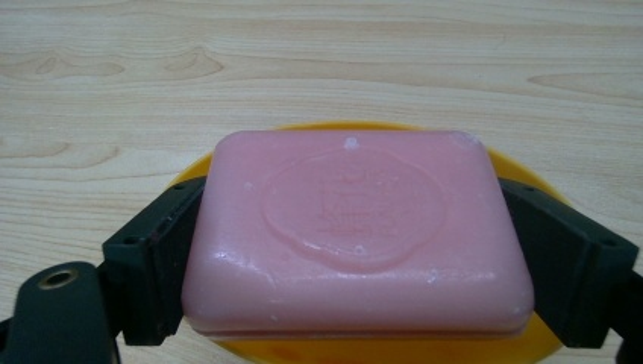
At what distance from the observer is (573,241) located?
2.58 inches

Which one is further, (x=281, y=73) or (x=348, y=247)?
(x=281, y=73)

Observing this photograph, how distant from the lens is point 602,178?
0.489 feet

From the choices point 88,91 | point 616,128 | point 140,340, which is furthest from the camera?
point 88,91

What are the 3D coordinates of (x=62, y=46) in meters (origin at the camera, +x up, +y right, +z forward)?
(0.093, -0.178, 0.225)

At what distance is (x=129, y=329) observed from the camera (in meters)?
0.066

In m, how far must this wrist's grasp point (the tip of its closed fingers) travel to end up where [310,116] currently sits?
0.081

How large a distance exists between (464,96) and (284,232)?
0.476 feet

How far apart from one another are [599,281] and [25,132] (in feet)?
0.895

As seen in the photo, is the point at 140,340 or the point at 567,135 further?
the point at 567,135

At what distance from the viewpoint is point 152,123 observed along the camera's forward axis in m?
0.189

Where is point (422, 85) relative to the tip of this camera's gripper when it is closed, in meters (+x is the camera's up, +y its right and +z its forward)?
(0.059, 0.047, 0.067)

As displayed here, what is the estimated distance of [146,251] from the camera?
0.205ft

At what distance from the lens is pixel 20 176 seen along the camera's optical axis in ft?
0.607

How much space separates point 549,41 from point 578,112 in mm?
48

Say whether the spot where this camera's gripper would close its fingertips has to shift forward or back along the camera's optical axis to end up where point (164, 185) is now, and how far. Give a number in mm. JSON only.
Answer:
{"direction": "forward", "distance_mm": 60}

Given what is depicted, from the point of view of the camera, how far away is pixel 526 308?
2.55 inches

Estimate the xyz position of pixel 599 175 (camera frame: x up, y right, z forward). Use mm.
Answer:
(3, 128, 150)

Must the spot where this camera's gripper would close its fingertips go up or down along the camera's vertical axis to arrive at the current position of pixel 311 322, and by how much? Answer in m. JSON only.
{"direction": "down", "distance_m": 0.021}

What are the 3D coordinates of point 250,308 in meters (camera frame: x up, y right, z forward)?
(-0.025, -0.014, 0.065)

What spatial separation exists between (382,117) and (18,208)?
0.201m

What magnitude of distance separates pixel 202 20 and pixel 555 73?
0.215 meters

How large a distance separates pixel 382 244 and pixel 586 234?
0.039m

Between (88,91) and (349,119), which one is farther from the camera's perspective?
(88,91)

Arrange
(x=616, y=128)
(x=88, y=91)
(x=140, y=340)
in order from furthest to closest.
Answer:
(x=88, y=91)
(x=616, y=128)
(x=140, y=340)

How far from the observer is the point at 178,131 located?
18.5cm

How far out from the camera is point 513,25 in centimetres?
18.9
